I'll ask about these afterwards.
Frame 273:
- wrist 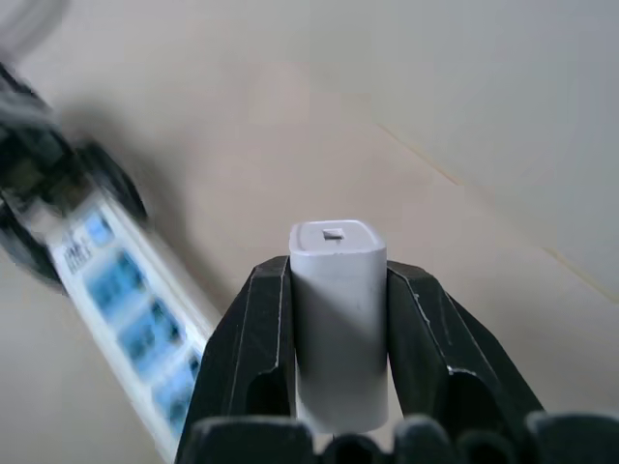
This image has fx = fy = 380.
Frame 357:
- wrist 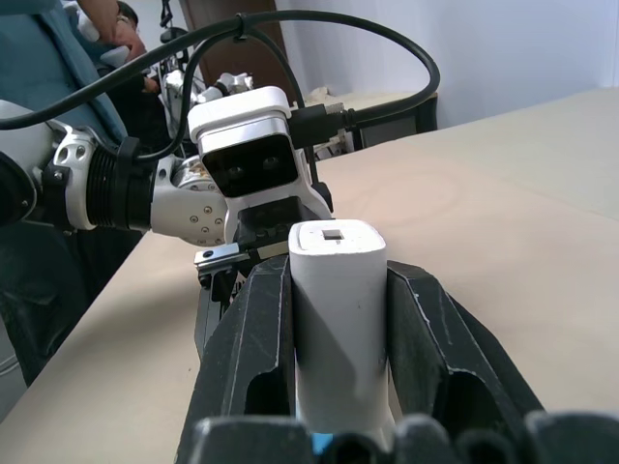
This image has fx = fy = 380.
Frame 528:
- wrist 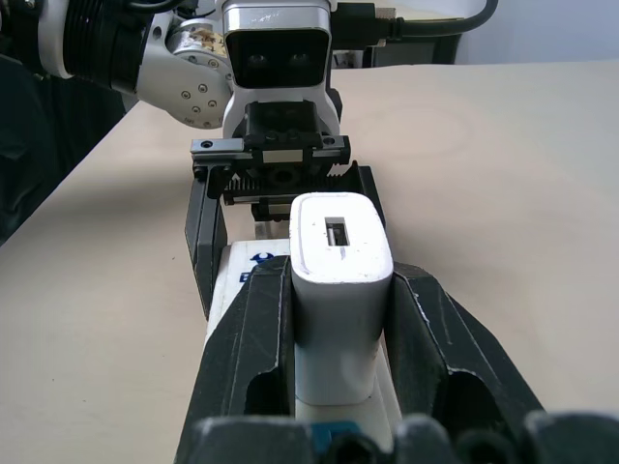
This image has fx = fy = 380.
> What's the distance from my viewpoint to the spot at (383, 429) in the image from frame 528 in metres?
0.098 m
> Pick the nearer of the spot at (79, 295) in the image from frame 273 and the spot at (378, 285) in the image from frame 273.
the spot at (378, 285) in the image from frame 273
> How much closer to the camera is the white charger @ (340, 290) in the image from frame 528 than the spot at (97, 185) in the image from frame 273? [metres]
0.208 m
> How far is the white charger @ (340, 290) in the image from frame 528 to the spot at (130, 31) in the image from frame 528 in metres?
0.217 m
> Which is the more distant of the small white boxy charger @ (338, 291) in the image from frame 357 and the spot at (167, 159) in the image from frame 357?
the spot at (167, 159) in the image from frame 357
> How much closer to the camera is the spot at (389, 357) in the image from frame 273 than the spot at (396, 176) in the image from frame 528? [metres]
0.218 m
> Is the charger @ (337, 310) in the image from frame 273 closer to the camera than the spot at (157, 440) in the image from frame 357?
yes
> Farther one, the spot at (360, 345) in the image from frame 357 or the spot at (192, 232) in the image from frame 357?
the spot at (192, 232) in the image from frame 357
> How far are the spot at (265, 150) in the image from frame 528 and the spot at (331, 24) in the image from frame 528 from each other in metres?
0.058 m
